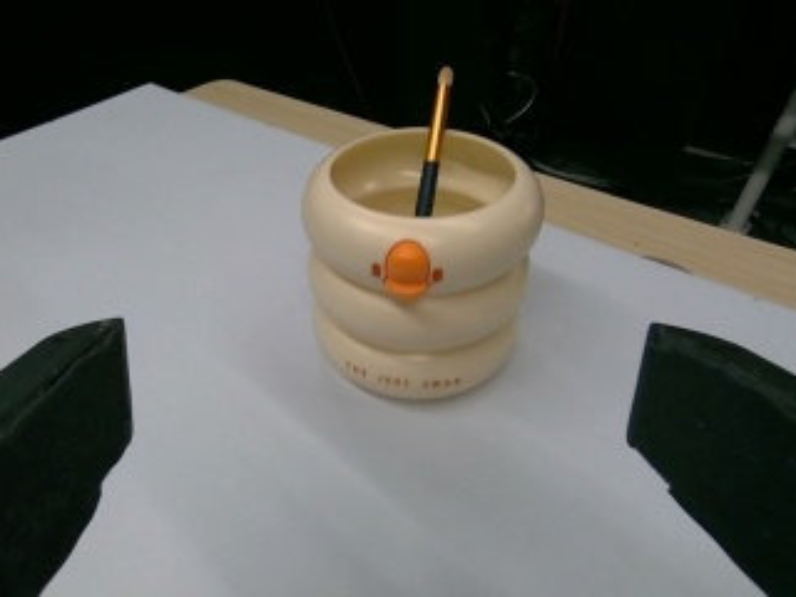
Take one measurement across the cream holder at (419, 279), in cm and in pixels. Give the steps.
Actual size ~ 12.8 cm
Edge pixels: (421, 128), (421, 399)
Size in the image = 399 - 128 = 271 px
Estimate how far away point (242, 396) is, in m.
0.27
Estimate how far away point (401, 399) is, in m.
0.26
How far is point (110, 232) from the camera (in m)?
0.39
